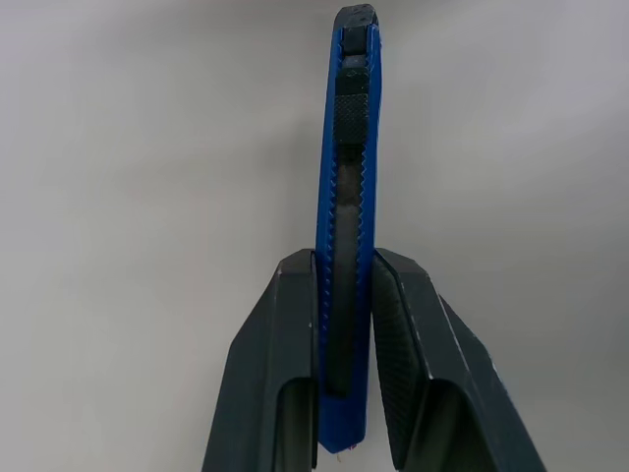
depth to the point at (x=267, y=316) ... 6.9 centimeters.
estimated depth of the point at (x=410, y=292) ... 7.1 centimeters.
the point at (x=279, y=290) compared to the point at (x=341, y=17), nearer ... The point at (x=279, y=290).
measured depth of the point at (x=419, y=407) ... 6.0 centimeters.
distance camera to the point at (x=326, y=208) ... 9.3 centimeters.
